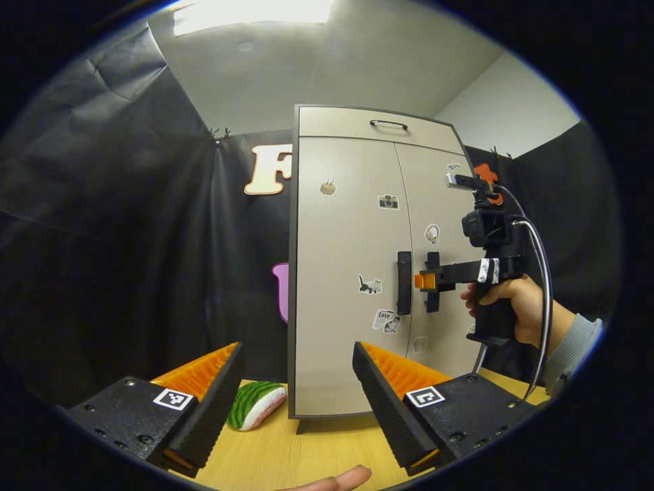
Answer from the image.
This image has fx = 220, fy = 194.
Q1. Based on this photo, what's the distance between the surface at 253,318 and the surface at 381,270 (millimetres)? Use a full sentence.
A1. The actual distance between the surface at 253,318 and the surface at 381,270 is close to 627 millimetres.

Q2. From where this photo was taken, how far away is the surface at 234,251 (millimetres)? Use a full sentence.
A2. The camera sees the surface at 234,251 at a depth of 847 millimetres.

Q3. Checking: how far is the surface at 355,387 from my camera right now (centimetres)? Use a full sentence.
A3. The depth of the surface at 355,387 is 40.4 centimetres.

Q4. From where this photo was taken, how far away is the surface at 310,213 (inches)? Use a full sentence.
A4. Relative to the camera, the surface at 310,213 sits at a depth of 17.8 inches.

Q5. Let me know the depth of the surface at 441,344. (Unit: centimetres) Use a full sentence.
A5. The camera sees the surface at 441,344 at a depth of 43.5 centimetres.

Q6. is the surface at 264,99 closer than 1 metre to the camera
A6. no

